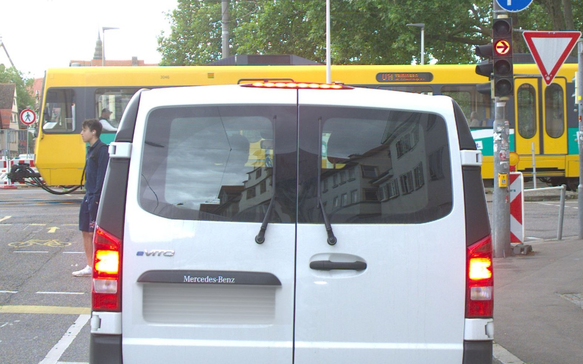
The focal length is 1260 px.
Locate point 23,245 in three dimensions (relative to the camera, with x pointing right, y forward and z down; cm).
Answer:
(-407, 1907, 95)

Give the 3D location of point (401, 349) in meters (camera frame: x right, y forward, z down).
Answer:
(0.48, 5.48, 0.72)

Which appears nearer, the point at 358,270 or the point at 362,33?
the point at 358,270

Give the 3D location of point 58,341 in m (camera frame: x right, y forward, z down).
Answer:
(-1.92, 10.38, 1.31)

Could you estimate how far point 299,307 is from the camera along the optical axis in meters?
5.46

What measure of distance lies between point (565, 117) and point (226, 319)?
28823mm

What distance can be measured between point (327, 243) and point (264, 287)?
33 cm

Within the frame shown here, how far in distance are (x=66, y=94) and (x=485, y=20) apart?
1997cm

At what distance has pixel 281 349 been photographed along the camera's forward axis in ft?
18.0

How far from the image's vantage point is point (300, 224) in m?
5.39

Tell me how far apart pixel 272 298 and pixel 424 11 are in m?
37.1

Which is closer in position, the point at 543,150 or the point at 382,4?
the point at 543,150

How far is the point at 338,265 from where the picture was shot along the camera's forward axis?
5450 millimetres

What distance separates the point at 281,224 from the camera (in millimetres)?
5418

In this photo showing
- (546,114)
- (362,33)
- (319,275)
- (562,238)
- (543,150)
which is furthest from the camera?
(362,33)

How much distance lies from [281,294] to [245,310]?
0.20 metres

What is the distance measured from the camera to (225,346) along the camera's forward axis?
214 inches

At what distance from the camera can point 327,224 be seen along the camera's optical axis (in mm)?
5432

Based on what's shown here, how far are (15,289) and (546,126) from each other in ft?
80.0

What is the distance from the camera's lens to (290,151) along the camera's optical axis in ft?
18.0

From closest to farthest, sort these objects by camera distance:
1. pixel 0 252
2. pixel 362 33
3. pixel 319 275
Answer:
pixel 319 275
pixel 0 252
pixel 362 33

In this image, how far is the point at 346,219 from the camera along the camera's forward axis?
17.8ft

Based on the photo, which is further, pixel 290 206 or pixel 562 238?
pixel 562 238
